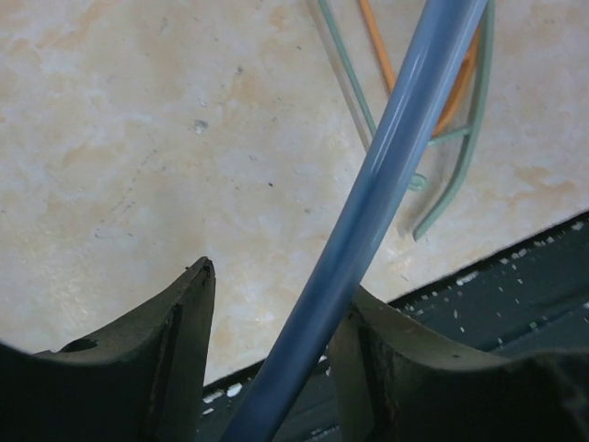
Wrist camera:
closest between the spot at column 96, row 354 and the spot at column 535, row 148: The spot at column 96, row 354.
farther of the spot at column 494, row 236 and the spot at column 343, row 338: The spot at column 494, row 236.
camera depth of the spot at column 98, row 323: 25.7 centimetres.
Euclidean distance the spot at column 343, row 338 to the spot at column 452, row 215: 21.2 centimetres.
